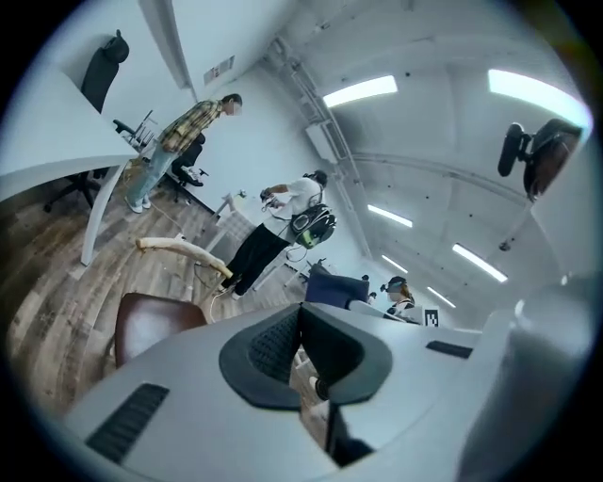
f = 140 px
point x=322, y=138 distance to camera: 275 centimeters.
Euclidean distance point x=322, y=138 to point x=266, y=168: 144 centimeters.
point x=212, y=314 depth value: 103 centimeters.
deeper of point x=266, y=168 and point x=181, y=329: Point x=266, y=168.
depth difference (point x=366, y=192 farther than point x=261, y=117): 183 centimeters.
point x=422, y=280 distance from lens: 465 centimeters.
